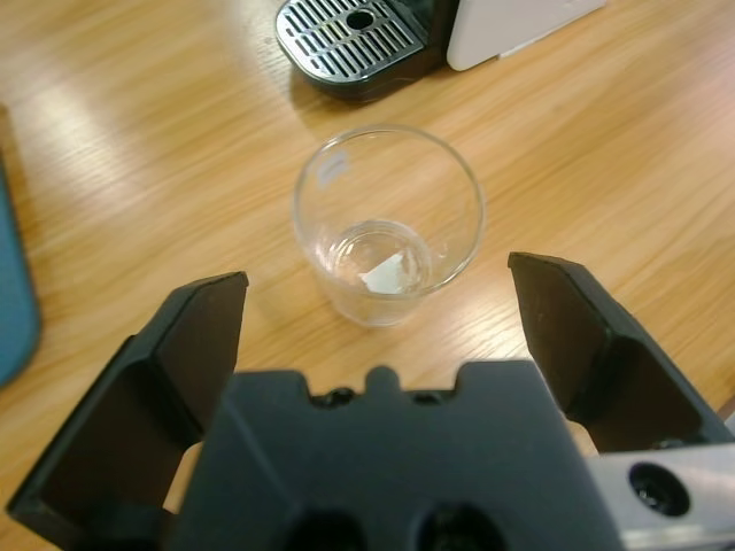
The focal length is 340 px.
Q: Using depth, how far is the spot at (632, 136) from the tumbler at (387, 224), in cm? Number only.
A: 18.9
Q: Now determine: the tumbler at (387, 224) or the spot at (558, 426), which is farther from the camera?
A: tumbler at (387, 224)
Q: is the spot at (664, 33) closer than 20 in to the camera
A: yes
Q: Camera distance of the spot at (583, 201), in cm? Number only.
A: 22.5
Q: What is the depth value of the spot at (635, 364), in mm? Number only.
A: 71
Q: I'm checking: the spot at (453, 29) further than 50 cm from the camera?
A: no
